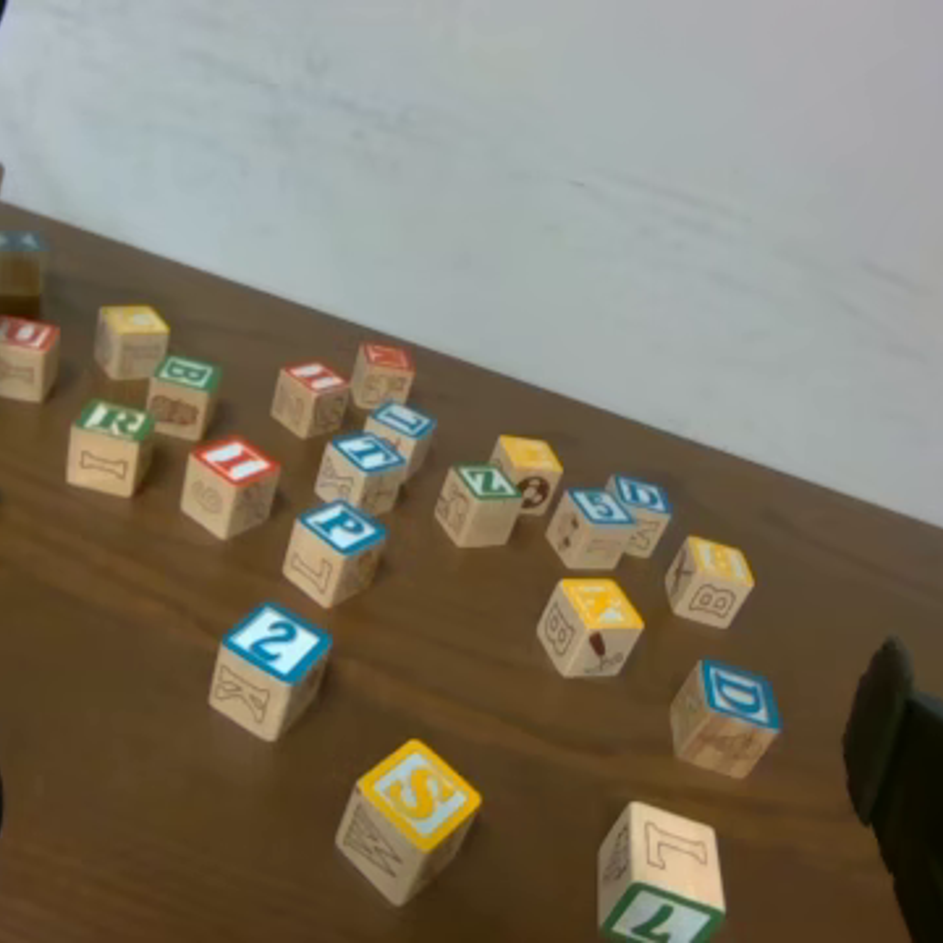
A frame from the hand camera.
What is the Euclidean distance from the gripper fingertips to the block near [412, 802]? Answer in a sentence.
The distance separating the block near [412, 802] from the fingertips is 171 mm.
